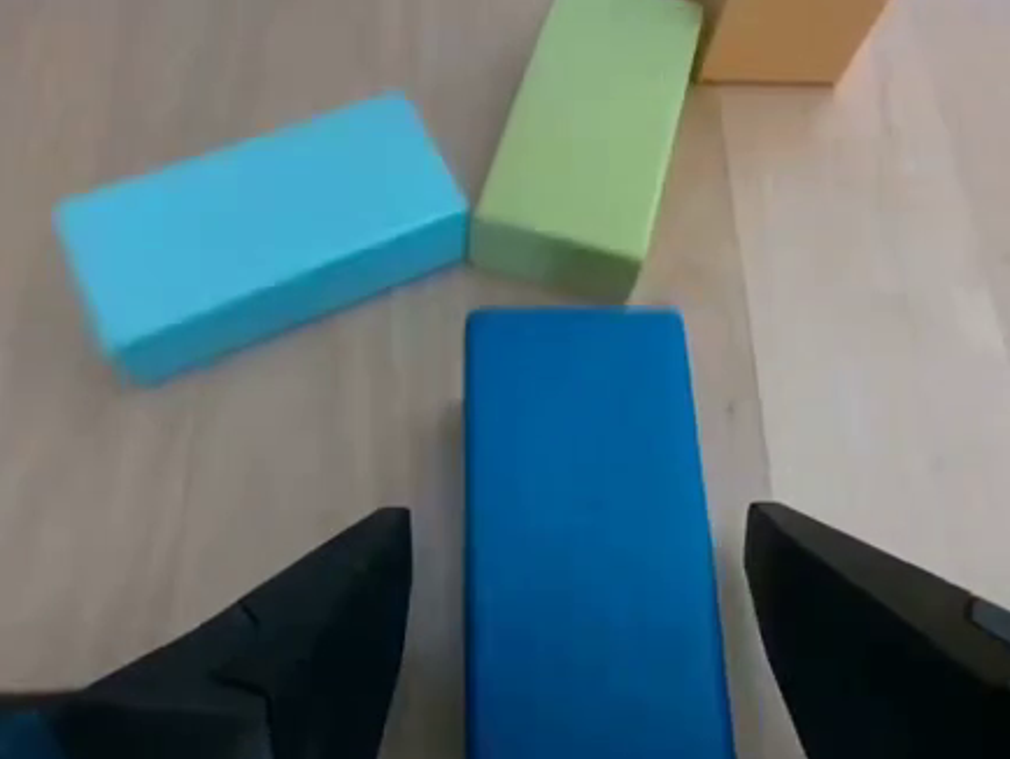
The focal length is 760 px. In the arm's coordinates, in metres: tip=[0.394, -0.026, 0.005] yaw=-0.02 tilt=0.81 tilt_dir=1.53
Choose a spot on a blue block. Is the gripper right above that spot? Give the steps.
Blue block: at (247, 240)
Where the gripper would land: (574, 540)
Error right in the picture ≈ -0.051 m
Error up in the picture ≈ 0.046 m
Picture right, in the arm's axes = (cos(yaw), sin(yaw)) = (cos(-0.02), sin(-0.02)) = (1.000, -0.020)
Picture up, in the arm's axes = (-sin(yaw), cos(yaw)) = (0.020, 1.000)
Move = error right * picture right + error up * picture up = -0.051 * (1.000, -0.020) + 0.046 * (0.020, 1.000) = (-0.050, 0.047) m
Goal = tip + move = (0.394, -0.026) + (-0.050, 0.047) = (0.344, 0.021) m
Distance to move = sqrt((-0.050)^2 + 0.047^2) = 0.069 m
Lined up (within 0.02 m)? 0.069 >= 0.02, so no
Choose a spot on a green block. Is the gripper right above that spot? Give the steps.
Green block: at (568, 208)
Where the gripper would land: (574, 540)
Error right in the picture ≈ 0.001 m
Error up in the picture ≈ 0.055 m
Picture right, in the arm's axes = (cos(yaw), sin(yaw)) = (cos(-0.02), sin(-0.02)) = (1.000, -0.020)
Picture up, in the arm's axes = (-sin(yaw), cos(yaw)) = (0.020, 1.000)
Move = error right * picture right + error up * picture up = 0.001 * (1.000, -0.020) + 0.055 * (0.020, 1.000) = (0.002, 0.055) m
Goal = tip + move = (0.394, -0.026) + (0.002, 0.055) = (0.396, 0.029) m
Distance to move = sqrt(0.002^2 + 0.055^2) = 0.055 m
Lined up (within 0.02 m)? 0.055 >= 0.02, so no
